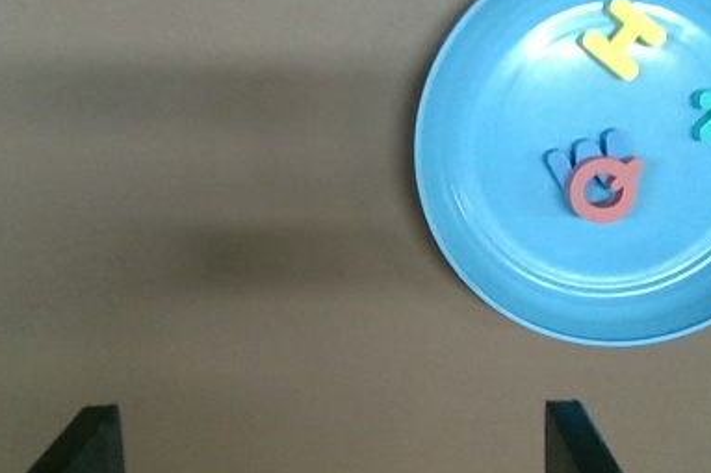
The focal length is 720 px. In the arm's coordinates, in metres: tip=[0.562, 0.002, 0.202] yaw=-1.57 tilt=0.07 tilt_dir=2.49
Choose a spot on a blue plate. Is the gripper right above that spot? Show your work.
Blue plate: at (628, 153)
Where the gripper would land: (375, 197)
Gap right in the image ≈ 0.126 m
Gap up in the image ≈ 0.023 m
Image right, in the arm's axes = (cos(yaw), sin(yaw)) = (cos(-1.57), sin(-1.57)) = (0.001, -1.000)
Image up, in the arm's axes = (-sin(yaw), cos(yaw)) = (1.000, 0.001)
Move = gap right * image right + gap up * image up = 0.126 * (0.001, -1.000) + 0.023 * (1.000, 0.001) = (0.023, -0.126) m
Target = tip + move = (0.562, 0.002) + (0.023, -0.126) = (0.585, -0.124) m
Distance to move = sqrt(0.023^2 + (-0.126)^2) = 0.128 m
Lined up (within 0.02 m)? 0.128 >= 0.02, so no
